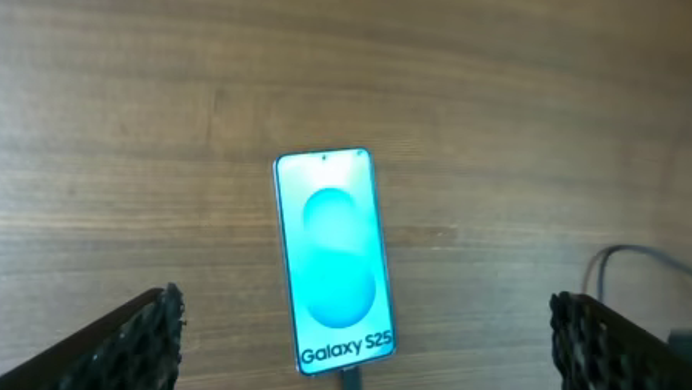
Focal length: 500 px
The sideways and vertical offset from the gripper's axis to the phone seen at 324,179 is 0.035 m left and 0.105 m down.
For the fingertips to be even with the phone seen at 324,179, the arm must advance 0.228 m.
